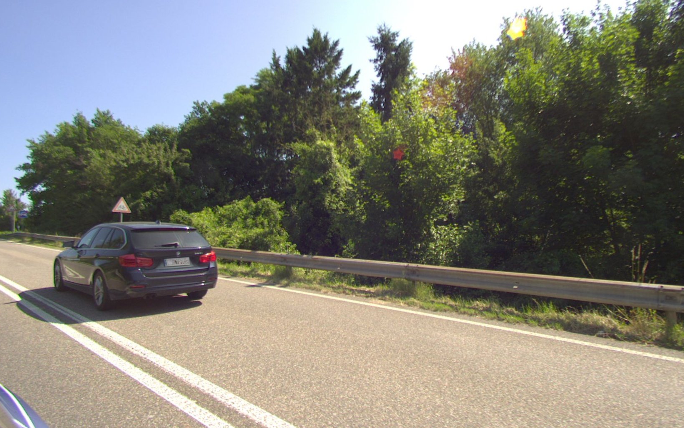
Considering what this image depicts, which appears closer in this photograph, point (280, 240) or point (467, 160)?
point (467, 160)

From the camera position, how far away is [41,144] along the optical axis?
52.8 meters

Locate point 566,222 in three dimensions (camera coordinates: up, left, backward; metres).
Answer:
(-0.25, -6.27, -11.42)

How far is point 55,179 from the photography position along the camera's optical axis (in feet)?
138

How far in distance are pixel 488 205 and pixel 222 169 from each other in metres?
26.1

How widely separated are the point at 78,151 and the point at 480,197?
4279cm

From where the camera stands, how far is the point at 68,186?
40888 mm

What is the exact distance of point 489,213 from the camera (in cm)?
1678

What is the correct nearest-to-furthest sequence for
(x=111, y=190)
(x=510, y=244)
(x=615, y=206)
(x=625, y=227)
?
(x=615, y=206) < (x=625, y=227) < (x=510, y=244) < (x=111, y=190)

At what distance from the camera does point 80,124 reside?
4550 cm

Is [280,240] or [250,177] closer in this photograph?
[280,240]

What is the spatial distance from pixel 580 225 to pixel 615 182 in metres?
1.46

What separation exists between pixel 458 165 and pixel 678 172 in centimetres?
538

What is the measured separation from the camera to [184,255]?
5.70 meters

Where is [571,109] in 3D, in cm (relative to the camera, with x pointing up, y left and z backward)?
(279, -632, -1121)

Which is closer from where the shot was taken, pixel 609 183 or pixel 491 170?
pixel 609 183

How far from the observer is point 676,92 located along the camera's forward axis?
31.4 feet

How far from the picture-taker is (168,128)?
44001 millimetres

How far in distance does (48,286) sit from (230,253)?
6503mm

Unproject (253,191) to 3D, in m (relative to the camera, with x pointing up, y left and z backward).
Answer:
(1.83, 7.44, -35.15)

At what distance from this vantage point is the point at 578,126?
36.8 ft

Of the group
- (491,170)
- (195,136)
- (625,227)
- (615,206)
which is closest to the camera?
(615,206)

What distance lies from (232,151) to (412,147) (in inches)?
1072
